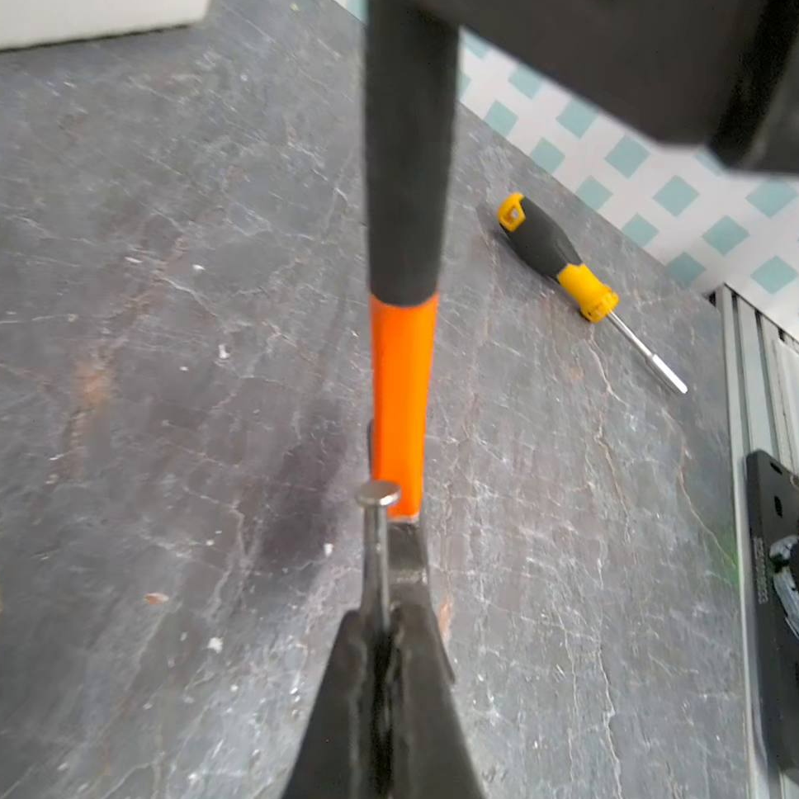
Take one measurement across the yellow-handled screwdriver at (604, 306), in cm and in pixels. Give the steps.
Actual size ≈ 18.4 cm
Edges: (502, 204), (687, 389)
Apparent size = √((687 - 502)² + (389 - 204)²) = 262 px
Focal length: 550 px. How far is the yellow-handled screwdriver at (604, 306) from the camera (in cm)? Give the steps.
Depth = focal length × actual size / apparent size = 550 × 18.4 / 262 = 38.6 cm
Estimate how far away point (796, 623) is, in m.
0.313
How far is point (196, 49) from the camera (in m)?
0.380
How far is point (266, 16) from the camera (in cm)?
45.0
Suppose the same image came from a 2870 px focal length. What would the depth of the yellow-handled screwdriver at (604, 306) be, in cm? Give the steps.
Depth = focal length × actual size / apparent size = 2870 × 18.4 / 262 = 201.6 cm
